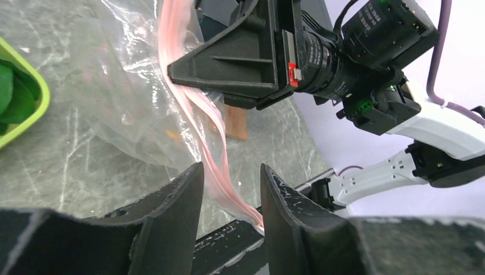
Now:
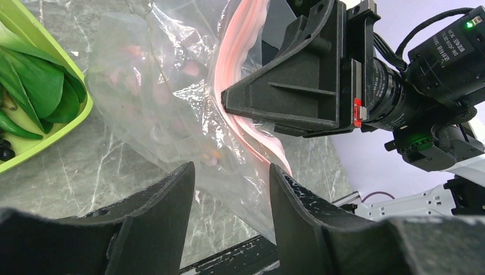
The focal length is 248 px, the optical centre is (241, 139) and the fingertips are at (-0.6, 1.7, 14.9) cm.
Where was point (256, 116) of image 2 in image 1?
[201, 85]
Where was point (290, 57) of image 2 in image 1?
[228, 33]
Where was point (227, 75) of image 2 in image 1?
[171, 51]
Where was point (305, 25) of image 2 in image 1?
[242, 8]
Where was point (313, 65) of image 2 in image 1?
[252, 40]
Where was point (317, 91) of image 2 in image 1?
[256, 60]
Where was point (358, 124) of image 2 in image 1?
[296, 85]
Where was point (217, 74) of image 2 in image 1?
[160, 51]
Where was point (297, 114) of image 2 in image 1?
[238, 80]
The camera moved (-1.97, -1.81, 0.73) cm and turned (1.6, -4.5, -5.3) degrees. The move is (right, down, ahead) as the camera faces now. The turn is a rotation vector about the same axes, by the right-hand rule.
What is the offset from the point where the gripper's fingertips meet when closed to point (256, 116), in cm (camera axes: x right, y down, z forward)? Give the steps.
Match in image 1: (201, 85)
Lens distortion: small
Corrected for the turn = (201, 85) rotated by (-1.6, 4.5, 5.3) degrees = (226, 90)
Shift in x = 226 - 256 = -30 px
Pixels from centre = 226 - 241 = -15 px
Depth = (focal length · move right - pixels from centre · move ahead) / shift = (248 · (-1.97) - (-15) · 0.73) / (-30) = (-488.56 - (-10.95)) / (-30) = -477.61 / (-30) = 15.9 cm
Right of the camera = (x - centre x) · depth / focal length = (256 - 241) · 15.9 / 248 = 1.0 cm
Down from the camera = (y - centre y) · depth / focal length = (116 - 139) · 15.9 / 248 = -1.5 cm
From the fingertips = (right, down, depth) - fingertips = (1.0, -1.5, 15.9) - (-0.6, 1.7, 14.9) = (1.6, -3.2, 1.0) cm
Would closing now pinch that exact spot? no
